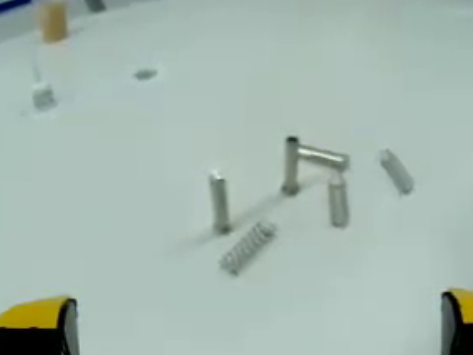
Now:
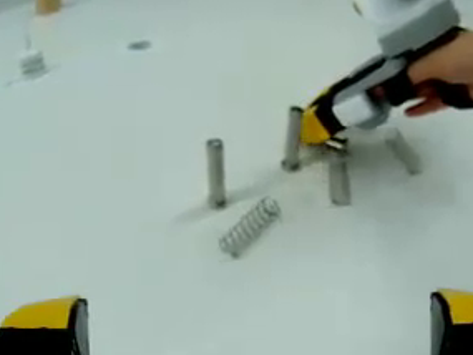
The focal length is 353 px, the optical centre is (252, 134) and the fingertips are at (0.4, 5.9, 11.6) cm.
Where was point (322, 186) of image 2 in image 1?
[321, 208]
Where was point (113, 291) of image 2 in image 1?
[119, 313]
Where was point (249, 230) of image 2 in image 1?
[247, 249]
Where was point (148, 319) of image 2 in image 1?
[157, 336]
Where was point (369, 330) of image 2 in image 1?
[366, 339]
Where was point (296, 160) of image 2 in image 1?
[295, 184]
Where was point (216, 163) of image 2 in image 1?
[219, 193]
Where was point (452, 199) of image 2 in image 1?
[444, 214]
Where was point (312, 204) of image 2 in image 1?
[311, 226]
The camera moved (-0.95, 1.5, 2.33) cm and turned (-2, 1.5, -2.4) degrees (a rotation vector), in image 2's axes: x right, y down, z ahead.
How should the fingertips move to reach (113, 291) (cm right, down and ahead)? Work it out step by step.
In image 1: (119, 313)
Lens distortion: too large to triangulate
Depth ≈ 20.3 cm
Right of the camera ≈ -9.2 cm
Down from the camera ≈ 10.3 cm
From the fingertips = (right, down, depth) − fingertips = (-9.2, 10.3, 20.3) − (0.4, 5.9, 11.6) = (-9.6, 4.4, 8.7) cm
Would closing now pinch that exact spot? no
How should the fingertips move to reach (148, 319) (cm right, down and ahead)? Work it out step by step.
In image 1: (157, 336)
Lens distortion: too large to triangulate
Depth ≈ 18.9 cm
Right of the camera ≈ -6.4 cm
Down from the camera ≈ 11.4 cm
From the fingertips = (right, down, depth) − fingertips = (-6.4, 11.4, 18.9) − (0.4, 5.9, 11.6) = (-6.8, 5.5, 7.3) cm
Would closing now pinch that exact spot? no
